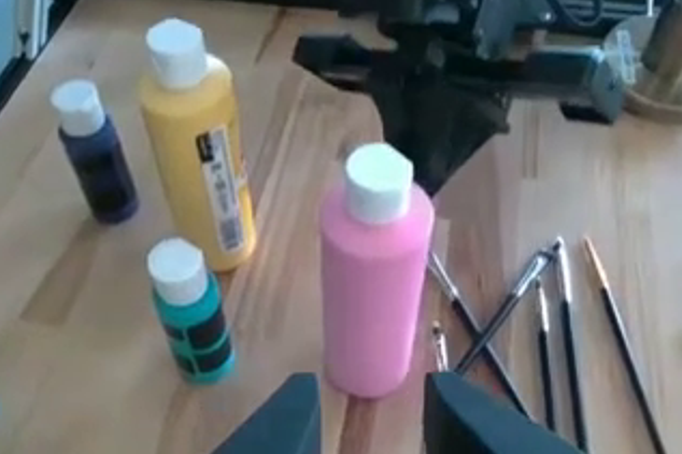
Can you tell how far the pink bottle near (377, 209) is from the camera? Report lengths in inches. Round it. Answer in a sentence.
The z-distance from the camera to the pink bottle near (377, 209) is 11 inches.
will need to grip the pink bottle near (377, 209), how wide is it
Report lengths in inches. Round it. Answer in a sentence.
The pink bottle near (377, 209) has a width of 2 inches.
